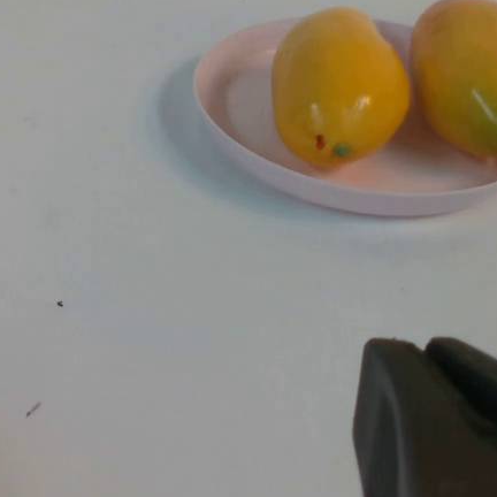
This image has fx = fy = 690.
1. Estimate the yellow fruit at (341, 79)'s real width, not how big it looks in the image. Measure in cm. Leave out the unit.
6.5
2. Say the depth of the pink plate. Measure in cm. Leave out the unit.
34.8
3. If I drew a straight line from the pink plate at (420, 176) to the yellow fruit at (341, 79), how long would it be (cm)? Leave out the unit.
7.1
